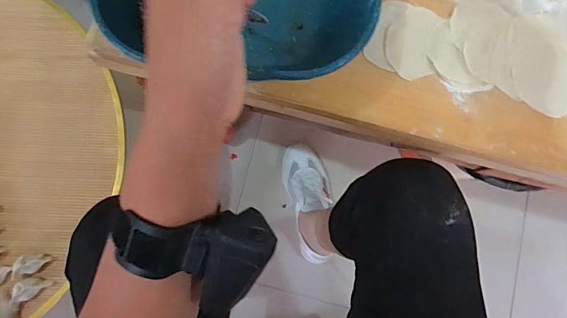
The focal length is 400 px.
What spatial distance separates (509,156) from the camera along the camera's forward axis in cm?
37.1

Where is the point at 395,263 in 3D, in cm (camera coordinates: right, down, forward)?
(12.5, 11.7, 46.1)

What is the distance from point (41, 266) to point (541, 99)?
58.2 cm

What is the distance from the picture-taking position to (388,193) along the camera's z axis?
0.48m

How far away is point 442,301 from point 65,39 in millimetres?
618

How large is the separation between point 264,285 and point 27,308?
0.43 m

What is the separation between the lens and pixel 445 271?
1.429 feet

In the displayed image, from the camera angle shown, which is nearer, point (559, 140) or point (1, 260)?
point (559, 140)

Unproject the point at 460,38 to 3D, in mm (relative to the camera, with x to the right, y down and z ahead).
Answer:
(159, -110, 366)

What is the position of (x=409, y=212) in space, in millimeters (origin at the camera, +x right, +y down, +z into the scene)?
(139, 59, 458)

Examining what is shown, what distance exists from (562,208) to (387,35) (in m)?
0.74

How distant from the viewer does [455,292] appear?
430 millimetres

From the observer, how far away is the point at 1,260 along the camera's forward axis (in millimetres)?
480

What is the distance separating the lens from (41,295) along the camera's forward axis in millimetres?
488

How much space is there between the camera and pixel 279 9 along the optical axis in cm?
36.8

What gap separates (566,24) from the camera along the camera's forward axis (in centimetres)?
38.8

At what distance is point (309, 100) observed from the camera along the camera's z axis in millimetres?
364

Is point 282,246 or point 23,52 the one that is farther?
point 282,246

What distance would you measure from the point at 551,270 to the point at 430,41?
736 mm

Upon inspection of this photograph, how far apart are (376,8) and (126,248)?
232mm

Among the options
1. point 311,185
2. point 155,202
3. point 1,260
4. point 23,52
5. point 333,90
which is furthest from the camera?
point 311,185

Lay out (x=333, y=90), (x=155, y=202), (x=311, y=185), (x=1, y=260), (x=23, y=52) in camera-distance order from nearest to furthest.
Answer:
(x=155, y=202) < (x=333, y=90) < (x=1, y=260) < (x=23, y=52) < (x=311, y=185)

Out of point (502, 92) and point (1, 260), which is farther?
point (1, 260)
